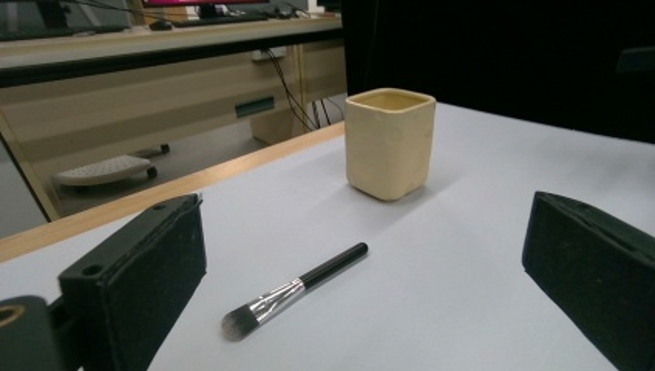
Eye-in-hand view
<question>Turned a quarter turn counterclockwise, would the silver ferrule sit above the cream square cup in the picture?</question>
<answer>no</answer>
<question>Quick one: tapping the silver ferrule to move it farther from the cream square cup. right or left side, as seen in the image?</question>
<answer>right</answer>
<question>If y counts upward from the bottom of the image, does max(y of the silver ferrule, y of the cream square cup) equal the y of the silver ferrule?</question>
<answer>no</answer>
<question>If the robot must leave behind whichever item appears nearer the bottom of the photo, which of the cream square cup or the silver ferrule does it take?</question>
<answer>the cream square cup</answer>
